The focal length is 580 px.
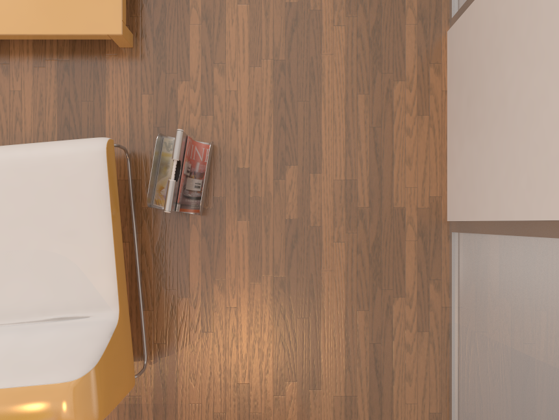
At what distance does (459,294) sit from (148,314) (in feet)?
3.71

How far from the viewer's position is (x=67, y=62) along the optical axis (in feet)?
7.05

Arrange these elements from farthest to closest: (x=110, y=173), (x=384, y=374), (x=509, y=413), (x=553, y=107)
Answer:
(x=384, y=374) > (x=110, y=173) > (x=509, y=413) > (x=553, y=107)

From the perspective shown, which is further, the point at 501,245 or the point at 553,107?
the point at 501,245

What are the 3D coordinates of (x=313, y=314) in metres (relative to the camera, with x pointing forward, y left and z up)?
(2.12, -0.13, -0.39)

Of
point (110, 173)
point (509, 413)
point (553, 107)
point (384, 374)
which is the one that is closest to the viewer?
point (553, 107)

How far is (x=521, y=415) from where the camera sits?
1.50m

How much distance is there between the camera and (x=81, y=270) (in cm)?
178

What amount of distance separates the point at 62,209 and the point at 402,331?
1.26m

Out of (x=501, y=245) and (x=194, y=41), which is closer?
(x=501, y=245)

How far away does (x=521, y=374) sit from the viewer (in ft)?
4.93

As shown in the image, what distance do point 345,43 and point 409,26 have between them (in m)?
0.24

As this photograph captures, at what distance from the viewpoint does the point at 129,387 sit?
180 cm

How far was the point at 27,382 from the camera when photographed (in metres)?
1.48

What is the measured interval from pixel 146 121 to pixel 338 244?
844 millimetres

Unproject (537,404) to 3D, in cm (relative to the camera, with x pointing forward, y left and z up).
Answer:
(141, -64, -48)

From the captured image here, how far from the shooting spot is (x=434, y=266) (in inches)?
83.6

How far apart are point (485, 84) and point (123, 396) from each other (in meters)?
1.44

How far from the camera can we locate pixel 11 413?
1.46m

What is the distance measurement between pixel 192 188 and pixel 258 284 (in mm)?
429

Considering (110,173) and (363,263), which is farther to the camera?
(363,263)

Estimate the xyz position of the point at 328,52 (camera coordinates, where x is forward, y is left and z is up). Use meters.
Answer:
(2.14, -0.18, 0.58)

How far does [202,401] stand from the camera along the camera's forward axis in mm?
2119
